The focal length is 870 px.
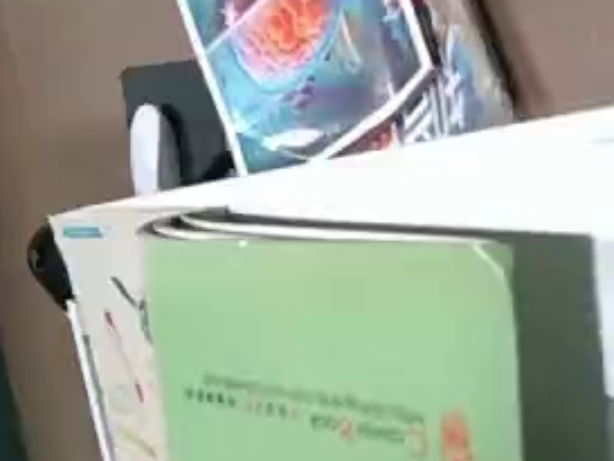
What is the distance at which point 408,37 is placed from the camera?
36.4 cm

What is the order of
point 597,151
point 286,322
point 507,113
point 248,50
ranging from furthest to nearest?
point 248,50, point 507,113, point 286,322, point 597,151

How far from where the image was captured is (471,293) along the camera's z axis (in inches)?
4.84

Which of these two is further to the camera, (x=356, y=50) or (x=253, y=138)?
(x=253, y=138)

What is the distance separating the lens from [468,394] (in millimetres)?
125

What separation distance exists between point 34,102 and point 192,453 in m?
0.992

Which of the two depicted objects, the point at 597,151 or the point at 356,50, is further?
the point at 356,50

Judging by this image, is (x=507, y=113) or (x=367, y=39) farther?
(x=367, y=39)

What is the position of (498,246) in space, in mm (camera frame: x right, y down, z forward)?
(27, 2, 119)

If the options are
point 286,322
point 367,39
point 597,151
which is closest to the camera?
point 597,151

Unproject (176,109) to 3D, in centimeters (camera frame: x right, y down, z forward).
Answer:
(-9.1, -8.5, 65.9)

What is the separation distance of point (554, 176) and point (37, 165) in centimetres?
110.4

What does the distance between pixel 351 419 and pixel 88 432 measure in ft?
3.636

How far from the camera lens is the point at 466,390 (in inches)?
4.92

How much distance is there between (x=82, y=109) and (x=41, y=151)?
0.241 metres

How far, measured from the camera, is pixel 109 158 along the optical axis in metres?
0.850

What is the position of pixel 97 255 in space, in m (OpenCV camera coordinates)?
(-0.086, 0.011, 0.376)

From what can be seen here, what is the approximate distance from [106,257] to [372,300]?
0.802 ft

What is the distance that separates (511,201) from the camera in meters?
0.147

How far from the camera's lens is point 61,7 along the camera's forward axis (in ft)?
2.964

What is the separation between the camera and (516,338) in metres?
0.119

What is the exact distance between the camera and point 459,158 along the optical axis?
16.3cm

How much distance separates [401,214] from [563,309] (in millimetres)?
66
